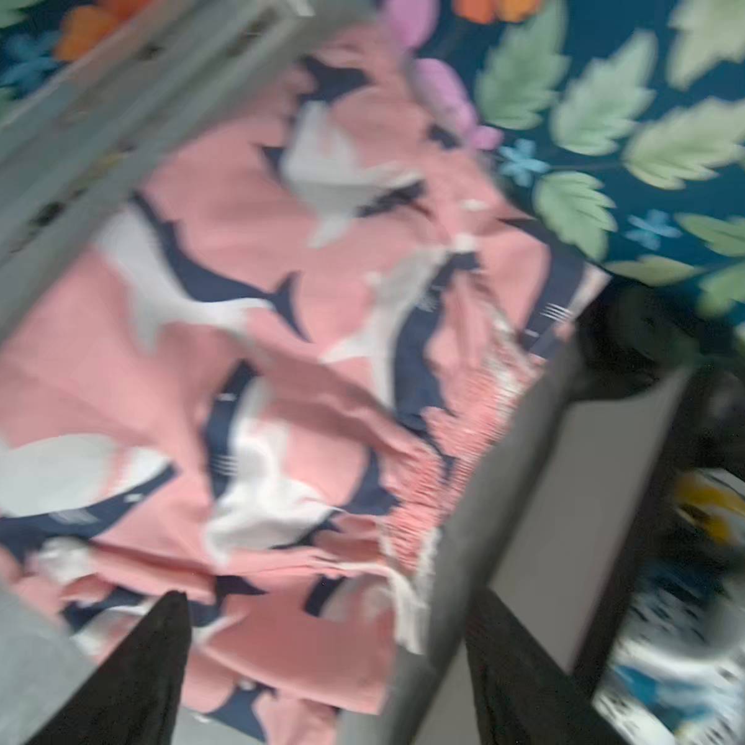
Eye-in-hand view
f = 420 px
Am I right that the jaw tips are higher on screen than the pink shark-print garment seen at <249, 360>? no
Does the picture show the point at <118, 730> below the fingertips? yes
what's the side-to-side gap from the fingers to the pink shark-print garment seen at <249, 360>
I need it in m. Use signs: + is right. -0.042
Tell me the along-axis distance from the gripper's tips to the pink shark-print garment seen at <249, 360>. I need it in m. 0.132
